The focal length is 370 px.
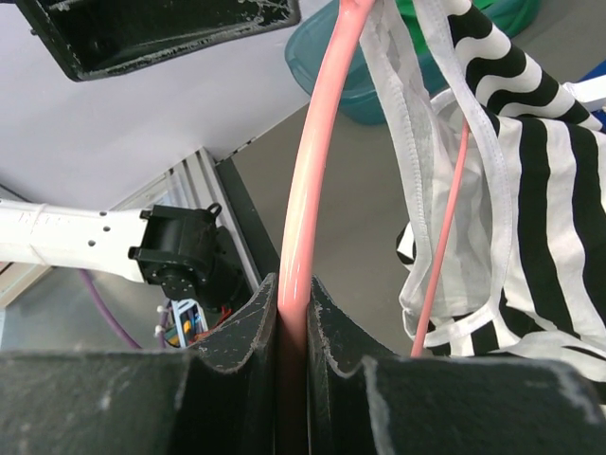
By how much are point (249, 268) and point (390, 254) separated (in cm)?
18.7

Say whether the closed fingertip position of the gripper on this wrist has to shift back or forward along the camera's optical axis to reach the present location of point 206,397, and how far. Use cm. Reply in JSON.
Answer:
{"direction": "back", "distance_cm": 10.6}

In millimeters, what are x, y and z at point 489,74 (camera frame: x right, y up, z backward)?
(116, 97, -229)

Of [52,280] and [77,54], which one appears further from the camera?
[52,280]

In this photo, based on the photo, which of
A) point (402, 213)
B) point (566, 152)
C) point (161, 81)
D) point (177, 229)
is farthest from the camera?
point (161, 81)

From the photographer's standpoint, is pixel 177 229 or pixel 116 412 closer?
pixel 116 412

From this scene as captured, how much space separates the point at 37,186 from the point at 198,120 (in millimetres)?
292

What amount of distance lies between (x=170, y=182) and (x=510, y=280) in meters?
0.572

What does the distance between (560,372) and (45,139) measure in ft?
2.327

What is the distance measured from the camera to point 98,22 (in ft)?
0.418

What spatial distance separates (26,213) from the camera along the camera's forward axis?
1.173 feet

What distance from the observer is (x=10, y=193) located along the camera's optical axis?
2.001 ft

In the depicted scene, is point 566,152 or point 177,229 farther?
point 177,229

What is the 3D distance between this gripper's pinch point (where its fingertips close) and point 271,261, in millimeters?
347

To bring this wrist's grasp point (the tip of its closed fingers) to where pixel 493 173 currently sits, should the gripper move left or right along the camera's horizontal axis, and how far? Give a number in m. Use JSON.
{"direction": "right", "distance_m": 0.122}

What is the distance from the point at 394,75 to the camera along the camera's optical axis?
0.170m

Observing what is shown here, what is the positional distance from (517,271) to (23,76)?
642mm

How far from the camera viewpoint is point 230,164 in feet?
2.141

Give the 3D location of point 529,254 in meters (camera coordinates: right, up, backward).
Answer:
(0.161, -0.017, -0.262)

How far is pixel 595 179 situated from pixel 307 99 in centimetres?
47.1

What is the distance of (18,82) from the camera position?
0.511 metres

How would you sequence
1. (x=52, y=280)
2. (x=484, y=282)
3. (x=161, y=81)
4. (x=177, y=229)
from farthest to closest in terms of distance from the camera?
(x=52, y=280) → (x=161, y=81) → (x=177, y=229) → (x=484, y=282)

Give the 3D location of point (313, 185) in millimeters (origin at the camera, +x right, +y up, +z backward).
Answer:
(3, 14, -112)

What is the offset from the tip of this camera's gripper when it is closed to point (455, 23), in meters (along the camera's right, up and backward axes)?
(0.088, 0.134, -0.053)

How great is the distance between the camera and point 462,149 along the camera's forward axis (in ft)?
0.763

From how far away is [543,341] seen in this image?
30.9 cm

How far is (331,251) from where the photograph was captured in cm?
45.8
